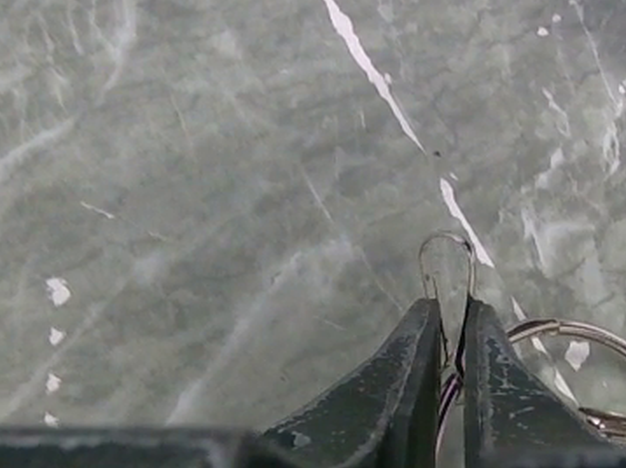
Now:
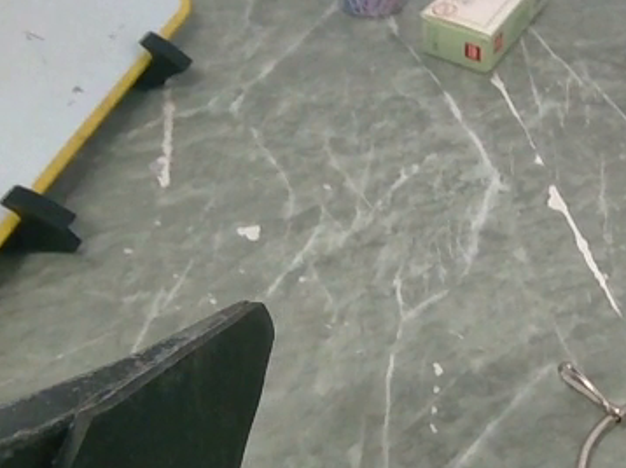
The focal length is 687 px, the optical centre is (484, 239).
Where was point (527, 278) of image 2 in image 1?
[242, 88]
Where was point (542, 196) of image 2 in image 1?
out of view
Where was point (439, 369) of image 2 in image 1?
[62, 290]
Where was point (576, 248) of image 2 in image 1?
[331, 30]
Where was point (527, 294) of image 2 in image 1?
[244, 118]
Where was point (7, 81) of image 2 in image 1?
out of view
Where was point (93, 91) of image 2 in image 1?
out of view
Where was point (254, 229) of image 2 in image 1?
out of view
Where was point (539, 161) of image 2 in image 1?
out of view
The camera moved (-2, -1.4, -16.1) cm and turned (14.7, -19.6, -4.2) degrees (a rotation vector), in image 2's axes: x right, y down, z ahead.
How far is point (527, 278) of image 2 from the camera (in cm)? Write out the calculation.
Match in image 1: (242, 88)
Lens distortion: small
Without the rotation = (242, 88) rotated by (-14.7, 19.6, 4.2) degrees = (494, 264)
Disparity in x = 494 - 527 = -33 px
Pixels from centre = 494 - 484 = 10 px
Depth = (focal length * move right - pixels from centre * move ahead) / disparity = (687 * (-2) - 10 * (-16.1)) / (-33) = (-1374 - (-161)) / (-33) = -1213 / (-33) = 36.8 cm
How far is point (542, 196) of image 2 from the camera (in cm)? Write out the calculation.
Match in image 1: out of view, so can't triangulate
Depth by eye ≈ 41.5 cm
